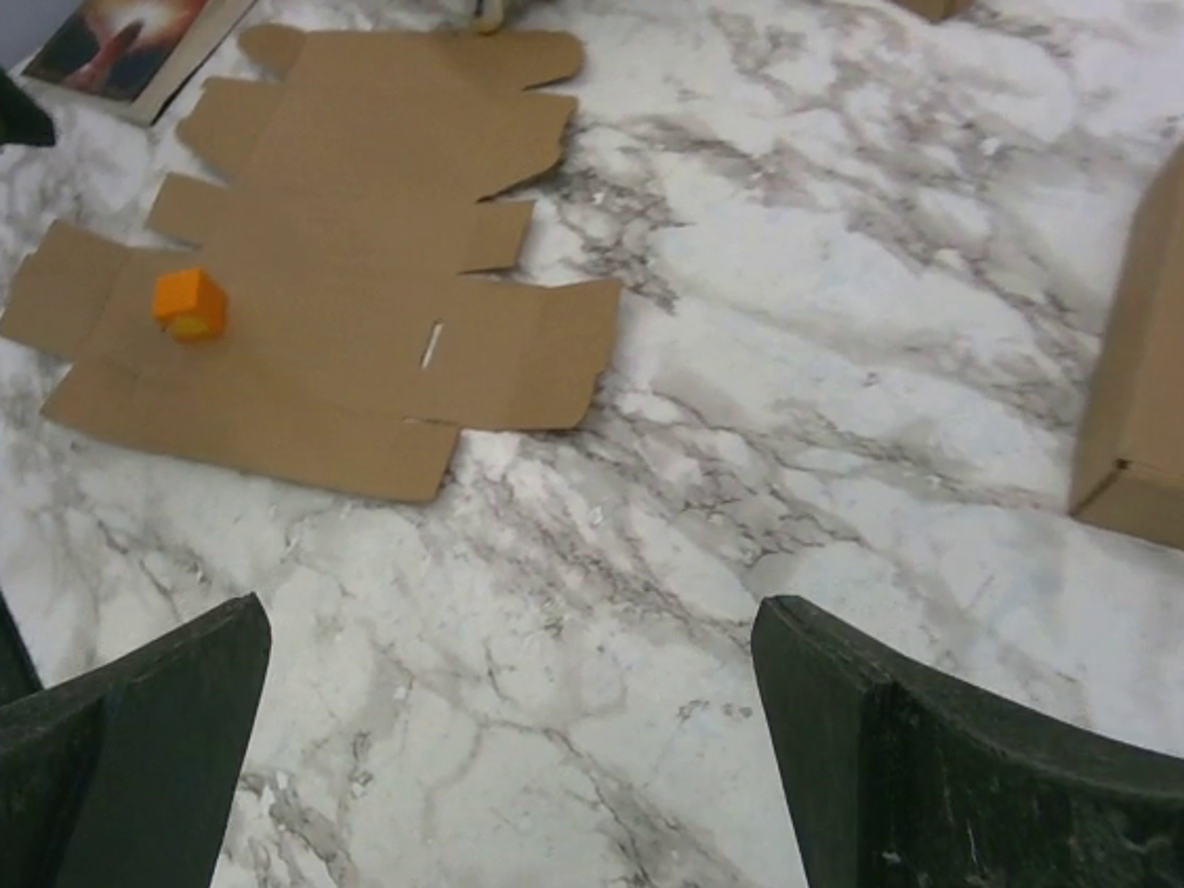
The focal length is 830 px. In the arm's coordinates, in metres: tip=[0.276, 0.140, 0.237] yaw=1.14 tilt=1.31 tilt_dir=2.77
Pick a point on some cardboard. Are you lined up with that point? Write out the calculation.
Cardboard: pixel (348, 236)
Where the gripper would land, going straight down: (636, 764)
Gap right in the image ~ -0.155 m
Gap up in the image ~ 0.309 m
Image right, in the arm's axes = (cos(yaw), sin(yaw)) = (cos(1.14), sin(1.14)) = (0.418, 0.909)
Image up, in the arm's axes = (-sin(yaw), cos(yaw)) = (-0.909, 0.418)
Move = gap right * image right + gap up * image up = -0.155 * (0.418, 0.909) + 0.309 * (-0.909, 0.418) = (-0.346, -0.012) m
Target = tip + move = (0.276, 0.140) + (-0.346, -0.012) = (-0.070, 0.128) m
Distance to move = sqrt((-0.346)**2 + (-0.012)**2) = 0.346 m
Lined up (within 0.02 m)? 0.346 >= 0.02, so no
